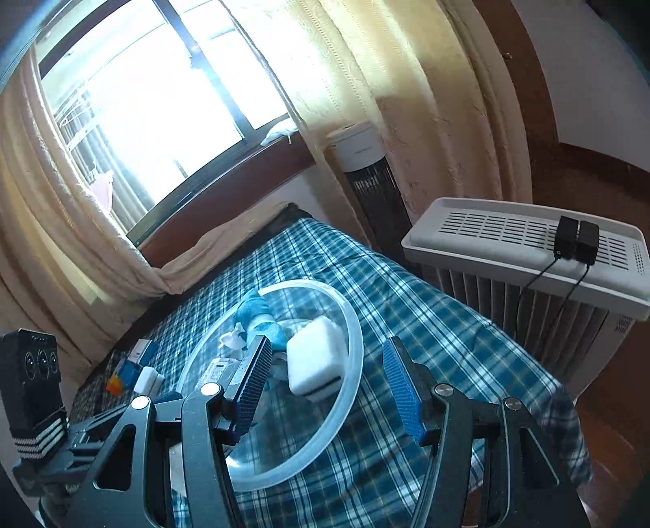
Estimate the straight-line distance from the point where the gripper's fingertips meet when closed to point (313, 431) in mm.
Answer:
96

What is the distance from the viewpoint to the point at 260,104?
2.032 feet

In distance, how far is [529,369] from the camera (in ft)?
0.383

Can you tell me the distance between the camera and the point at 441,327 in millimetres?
181

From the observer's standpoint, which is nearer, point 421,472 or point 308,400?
point 421,472

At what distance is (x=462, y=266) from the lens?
1.372ft

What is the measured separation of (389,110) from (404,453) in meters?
0.748

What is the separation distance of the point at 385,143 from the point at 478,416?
614 mm

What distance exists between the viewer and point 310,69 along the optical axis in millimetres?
477

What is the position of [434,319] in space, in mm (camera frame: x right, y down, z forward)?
(90, 36, 191)

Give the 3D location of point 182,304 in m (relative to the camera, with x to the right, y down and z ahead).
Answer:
(-0.333, 0.068, 0.513)

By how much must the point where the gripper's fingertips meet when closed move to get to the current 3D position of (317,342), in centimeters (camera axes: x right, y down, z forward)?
(-0.7, 1.4, 5.3)

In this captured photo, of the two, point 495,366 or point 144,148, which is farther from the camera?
point 144,148

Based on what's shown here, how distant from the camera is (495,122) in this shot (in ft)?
2.221

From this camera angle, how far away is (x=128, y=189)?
59.7 cm

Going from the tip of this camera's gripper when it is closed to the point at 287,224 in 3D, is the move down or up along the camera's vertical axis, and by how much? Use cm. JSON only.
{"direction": "up", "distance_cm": 14.5}

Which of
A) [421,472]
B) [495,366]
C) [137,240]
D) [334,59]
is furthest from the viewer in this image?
[137,240]

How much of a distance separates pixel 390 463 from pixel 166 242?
0.680 meters

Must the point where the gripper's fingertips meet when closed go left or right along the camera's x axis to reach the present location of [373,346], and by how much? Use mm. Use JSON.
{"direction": "right", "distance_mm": 40}

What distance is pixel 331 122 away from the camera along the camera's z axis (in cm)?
56.1

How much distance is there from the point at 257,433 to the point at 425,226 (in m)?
0.495

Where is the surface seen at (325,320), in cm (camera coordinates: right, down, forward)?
(0.0, 3.7, 20.3)

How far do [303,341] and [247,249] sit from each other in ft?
1.289

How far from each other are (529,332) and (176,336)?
69.8cm

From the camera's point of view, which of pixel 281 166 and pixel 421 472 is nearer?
pixel 421 472

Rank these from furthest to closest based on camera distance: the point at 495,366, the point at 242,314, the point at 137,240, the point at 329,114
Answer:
the point at 137,240 > the point at 329,114 > the point at 242,314 > the point at 495,366

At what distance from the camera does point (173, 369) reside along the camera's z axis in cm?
33.0
